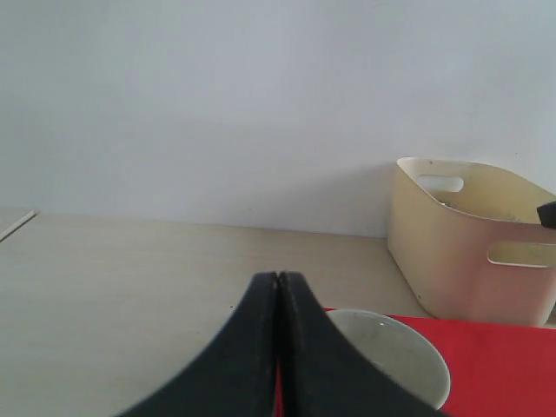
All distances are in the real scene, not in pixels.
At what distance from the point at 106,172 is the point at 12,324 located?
0.945ft

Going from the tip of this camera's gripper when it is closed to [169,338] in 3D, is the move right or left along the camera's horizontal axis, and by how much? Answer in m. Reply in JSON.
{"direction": "left", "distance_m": 0.112}

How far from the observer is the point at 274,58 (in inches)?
24.15

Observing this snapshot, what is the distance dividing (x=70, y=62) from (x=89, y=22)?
0.217 ft

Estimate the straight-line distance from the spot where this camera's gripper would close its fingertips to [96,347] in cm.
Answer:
37.7

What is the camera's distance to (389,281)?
23.53 inches

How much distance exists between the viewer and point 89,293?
19.88 inches

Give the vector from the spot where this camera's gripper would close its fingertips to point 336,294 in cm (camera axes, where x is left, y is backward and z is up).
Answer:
(-7.6, -43.0, -10.4)

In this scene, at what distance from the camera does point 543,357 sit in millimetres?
454

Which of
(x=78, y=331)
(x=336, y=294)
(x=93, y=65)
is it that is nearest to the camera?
(x=78, y=331)

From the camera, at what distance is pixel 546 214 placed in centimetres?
46.4

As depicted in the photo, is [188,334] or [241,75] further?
[241,75]

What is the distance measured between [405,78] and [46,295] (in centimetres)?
54.7

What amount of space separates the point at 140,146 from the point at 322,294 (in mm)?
359

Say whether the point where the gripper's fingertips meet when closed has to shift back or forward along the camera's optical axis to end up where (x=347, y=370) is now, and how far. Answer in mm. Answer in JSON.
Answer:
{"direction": "back", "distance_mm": 49}

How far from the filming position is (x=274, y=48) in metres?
0.608

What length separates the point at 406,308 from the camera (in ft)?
1.758

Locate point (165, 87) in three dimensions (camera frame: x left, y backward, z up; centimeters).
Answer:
(16.3, -63.0, 15.0)

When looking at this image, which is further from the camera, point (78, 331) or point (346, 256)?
point (346, 256)

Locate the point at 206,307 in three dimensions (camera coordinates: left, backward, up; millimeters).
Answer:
(82, -499, -137)

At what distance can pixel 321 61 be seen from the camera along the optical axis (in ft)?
2.016

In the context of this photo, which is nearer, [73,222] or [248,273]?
[248,273]

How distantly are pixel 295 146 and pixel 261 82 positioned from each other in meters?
0.110

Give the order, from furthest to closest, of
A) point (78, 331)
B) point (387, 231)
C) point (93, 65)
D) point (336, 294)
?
point (387, 231), point (93, 65), point (336, 294), point (78, 331)

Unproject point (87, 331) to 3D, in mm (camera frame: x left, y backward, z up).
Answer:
(196, -447, -147)

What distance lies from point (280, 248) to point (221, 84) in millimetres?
262

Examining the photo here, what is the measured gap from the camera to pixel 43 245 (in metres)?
0.601
